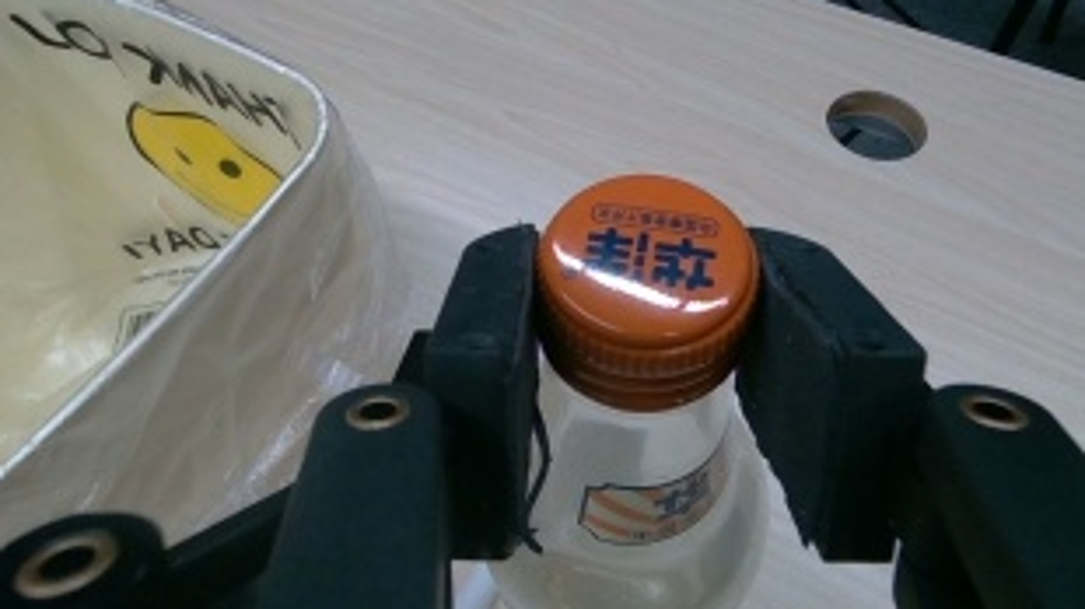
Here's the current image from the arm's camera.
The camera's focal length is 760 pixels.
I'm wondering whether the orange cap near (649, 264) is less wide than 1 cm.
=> no
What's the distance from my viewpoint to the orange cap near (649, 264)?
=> about 9.0 cm
